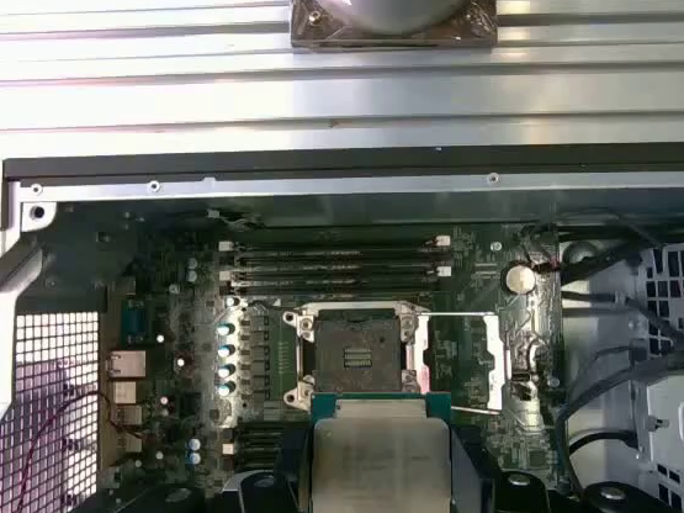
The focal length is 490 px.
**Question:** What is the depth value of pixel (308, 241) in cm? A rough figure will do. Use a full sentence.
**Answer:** Pixel (308, 241) sits 35 centimeters from the camera.

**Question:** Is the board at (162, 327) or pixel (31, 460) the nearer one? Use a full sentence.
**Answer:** Of the two, the board at (162, 327) and pixel (31, 460), the one nearest the camera is pixel (31, 460).

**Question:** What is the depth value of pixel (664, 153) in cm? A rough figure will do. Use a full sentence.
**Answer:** Along the camera's viewing axis, pixel (664, 153) is 19 centimeters out.

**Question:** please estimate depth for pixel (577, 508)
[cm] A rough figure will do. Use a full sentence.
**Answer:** Pixel (577, 508) lies at roughly 10 centimeters from the camera.

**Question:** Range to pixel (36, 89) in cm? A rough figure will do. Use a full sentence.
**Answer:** The distance from the camera to pixel (36, 89) is 38 centimeters.

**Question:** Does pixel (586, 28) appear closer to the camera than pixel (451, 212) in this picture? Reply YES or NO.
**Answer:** NO

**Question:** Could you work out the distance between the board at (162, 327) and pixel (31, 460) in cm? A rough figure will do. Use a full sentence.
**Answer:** The direct distance between the board at (162, 327) and pixel (31, 460) works out to 12 centimeters.

